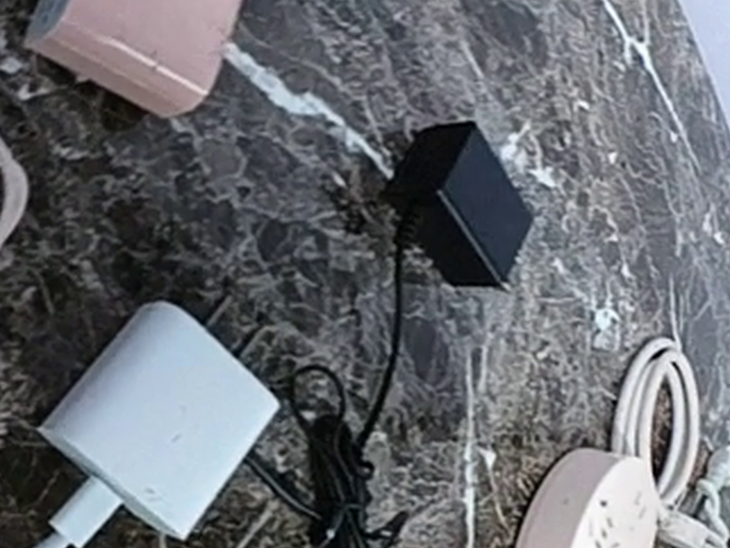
distance camera the point at <123, 162>
Report lengths in inches. Digits only. 7.7
How much further away from here is the point at <301, 123> than the point at <221, 396>? Report lengths in inches. Digits only. 2.2
The point at <301, 123> to the point at <387, 403>, how far? Report lengths in inches. Digits only. 3.9
which is nearer, the point at <467, 57> or the point at <101, 151> point at <101, 151>
